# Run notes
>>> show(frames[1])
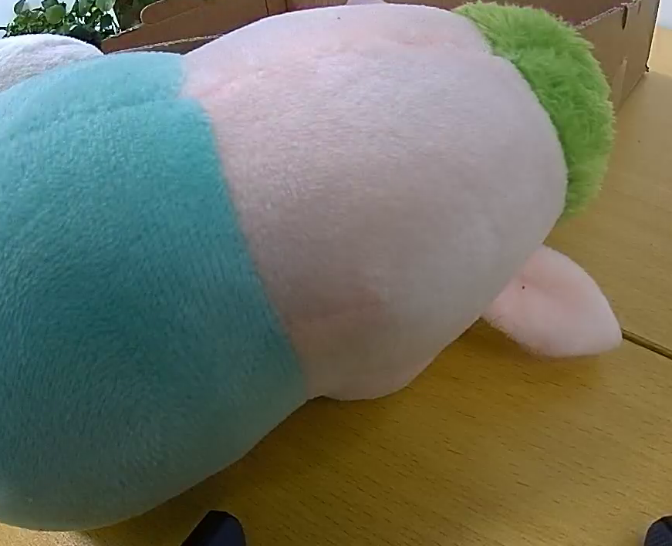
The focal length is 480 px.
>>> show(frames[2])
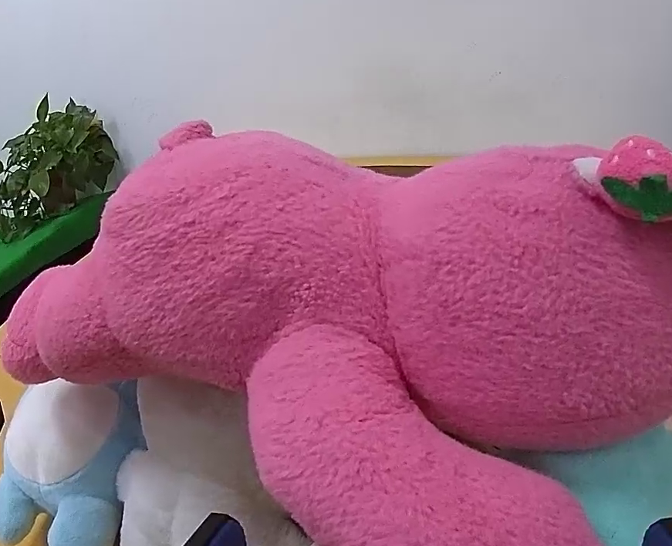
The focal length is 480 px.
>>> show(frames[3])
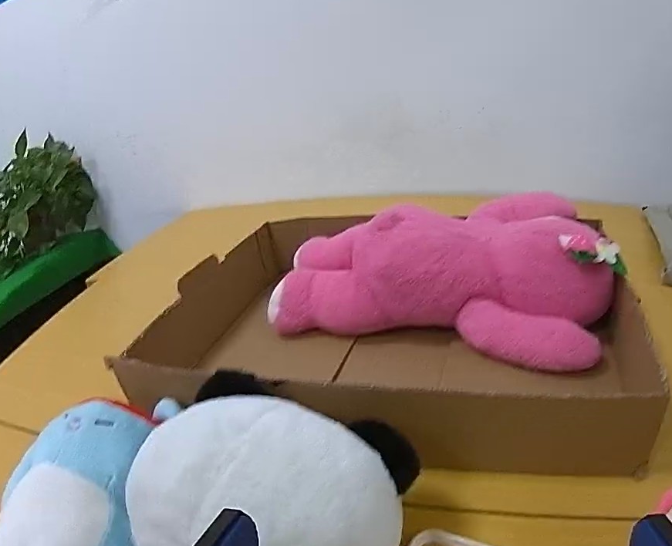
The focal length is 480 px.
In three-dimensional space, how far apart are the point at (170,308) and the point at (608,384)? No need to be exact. Around 17 inches.
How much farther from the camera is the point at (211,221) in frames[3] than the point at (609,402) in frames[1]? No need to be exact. 38 inches.
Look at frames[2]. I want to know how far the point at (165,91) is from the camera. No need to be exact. Around 47 inches.
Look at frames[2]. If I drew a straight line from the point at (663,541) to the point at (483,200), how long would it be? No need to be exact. Around 4 inches.
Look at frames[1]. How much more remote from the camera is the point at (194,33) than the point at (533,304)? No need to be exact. Around 14 inches.
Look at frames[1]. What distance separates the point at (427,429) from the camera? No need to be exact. Around 5 inches.
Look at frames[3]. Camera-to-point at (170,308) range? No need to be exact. Around 19 inches.
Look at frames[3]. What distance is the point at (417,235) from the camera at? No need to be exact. Around 18 inches.
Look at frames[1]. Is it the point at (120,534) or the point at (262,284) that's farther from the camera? The point at (120,534).
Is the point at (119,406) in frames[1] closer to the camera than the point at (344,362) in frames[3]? Yes.
